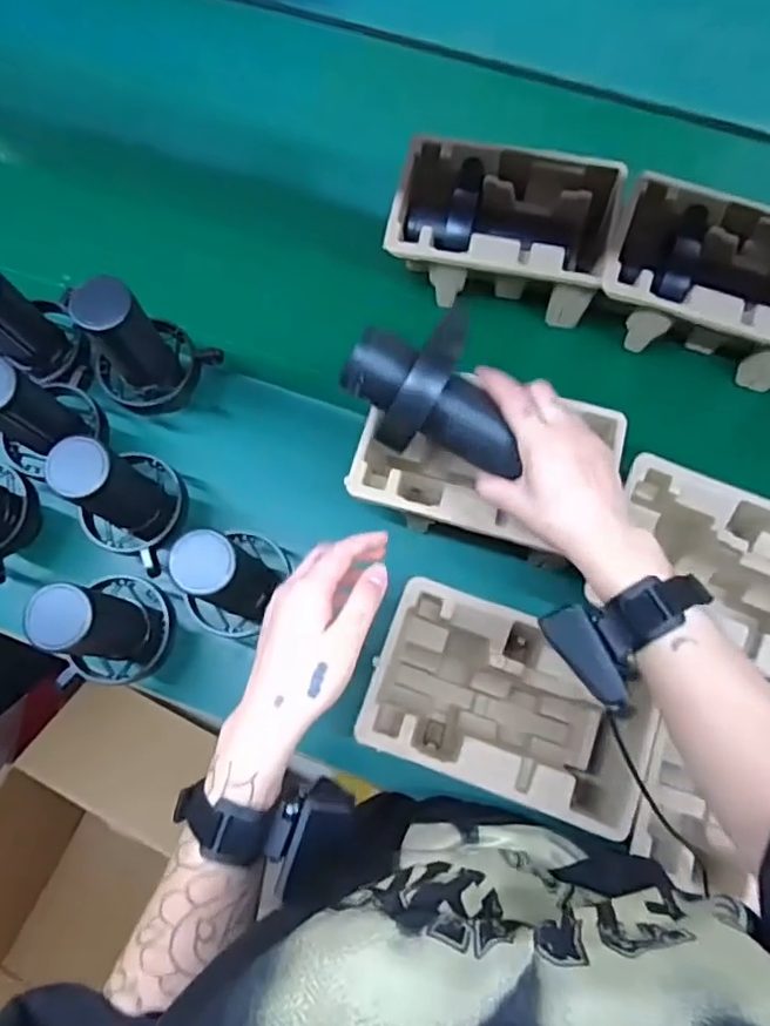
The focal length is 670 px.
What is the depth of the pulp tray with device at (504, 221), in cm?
71.0
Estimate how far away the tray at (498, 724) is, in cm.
58.9
